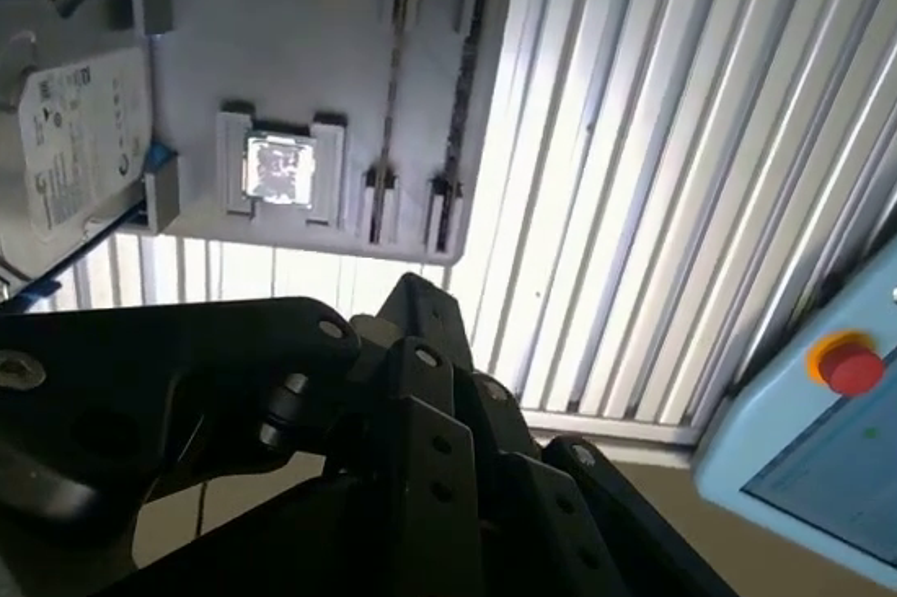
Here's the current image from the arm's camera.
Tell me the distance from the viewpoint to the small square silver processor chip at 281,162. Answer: 13.0 in.
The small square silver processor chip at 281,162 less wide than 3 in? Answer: Yes.
